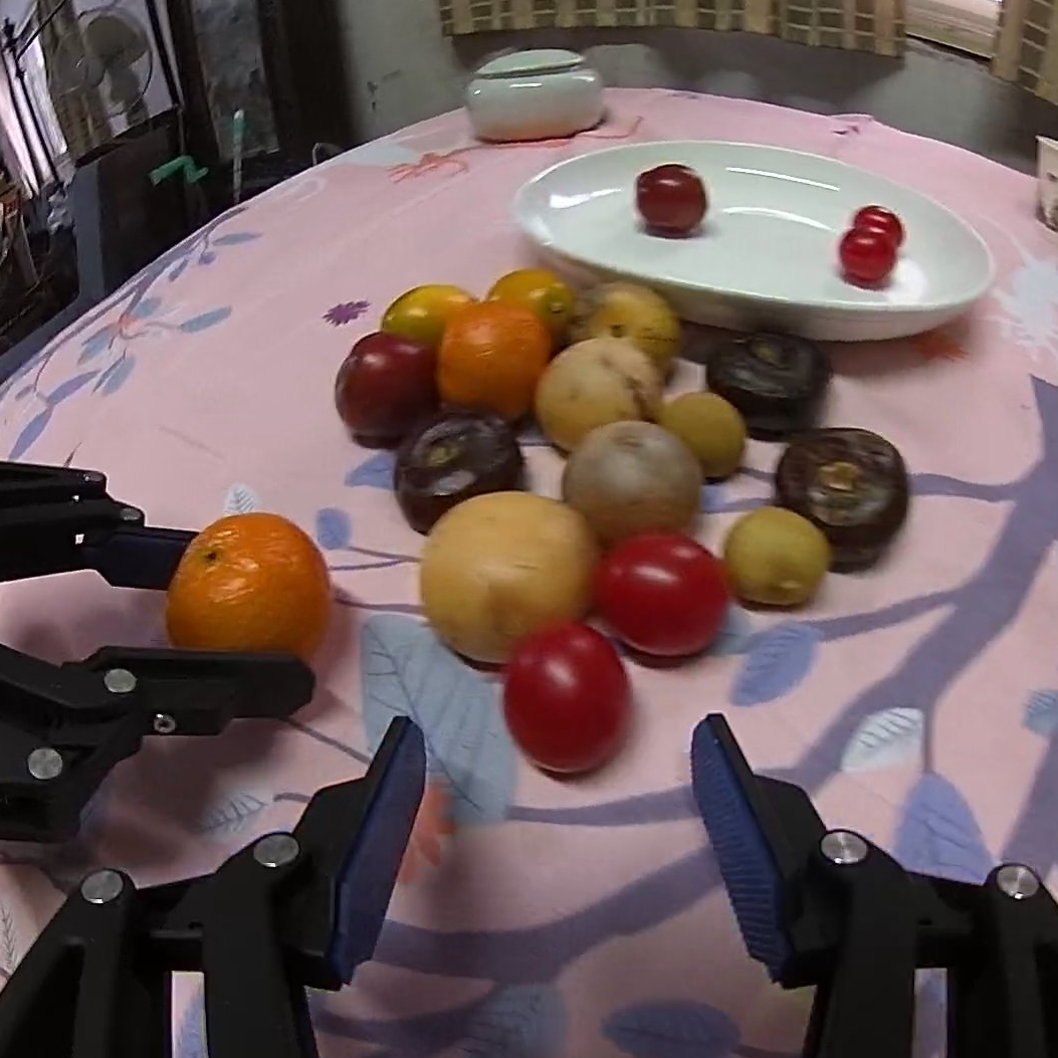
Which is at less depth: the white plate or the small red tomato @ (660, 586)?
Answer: The small red tomato.
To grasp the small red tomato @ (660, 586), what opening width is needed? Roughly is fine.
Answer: 3 cm.
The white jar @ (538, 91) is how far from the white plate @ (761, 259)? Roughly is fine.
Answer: 35 cm.
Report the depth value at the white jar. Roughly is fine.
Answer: 45 cm.
